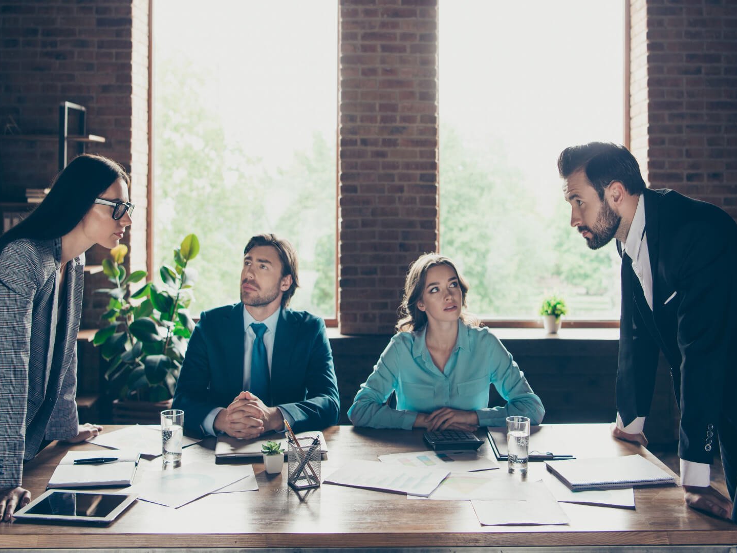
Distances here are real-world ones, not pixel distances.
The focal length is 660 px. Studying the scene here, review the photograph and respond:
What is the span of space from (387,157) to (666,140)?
68.4 inches

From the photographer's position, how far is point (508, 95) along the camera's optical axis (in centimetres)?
448

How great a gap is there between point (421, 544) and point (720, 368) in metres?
0.88

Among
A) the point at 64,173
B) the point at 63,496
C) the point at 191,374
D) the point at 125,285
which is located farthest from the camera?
the point at 125,285

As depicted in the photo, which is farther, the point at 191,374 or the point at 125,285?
the point at 125,285

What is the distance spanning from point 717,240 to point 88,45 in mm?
3791

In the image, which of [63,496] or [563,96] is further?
[563,96]

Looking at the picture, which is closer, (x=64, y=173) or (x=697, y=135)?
(x=64, y=173)

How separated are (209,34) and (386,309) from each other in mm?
2209

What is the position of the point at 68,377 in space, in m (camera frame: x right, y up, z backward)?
(-0.95, -0.32, -2.09)

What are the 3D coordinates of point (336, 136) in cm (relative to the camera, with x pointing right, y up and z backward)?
(-21, 93, -440)

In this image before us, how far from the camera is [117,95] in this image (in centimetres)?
409

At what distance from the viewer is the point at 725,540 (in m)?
1.43

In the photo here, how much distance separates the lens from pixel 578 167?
1.95m

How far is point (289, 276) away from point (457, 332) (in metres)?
0.70

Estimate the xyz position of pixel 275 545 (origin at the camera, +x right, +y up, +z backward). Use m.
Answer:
(-0.20, -0.57, -1.39)

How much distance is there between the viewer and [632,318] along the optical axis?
2.05m

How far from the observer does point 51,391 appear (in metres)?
1.90

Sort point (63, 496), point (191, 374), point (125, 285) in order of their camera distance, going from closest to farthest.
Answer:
point (63, 496) < point (191, 374) < point (125, 285)

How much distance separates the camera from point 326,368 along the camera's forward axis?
8.20 ft

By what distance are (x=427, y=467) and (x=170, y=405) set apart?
2069 mm

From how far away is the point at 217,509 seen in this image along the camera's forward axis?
59.9 inches

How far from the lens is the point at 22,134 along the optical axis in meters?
4.05
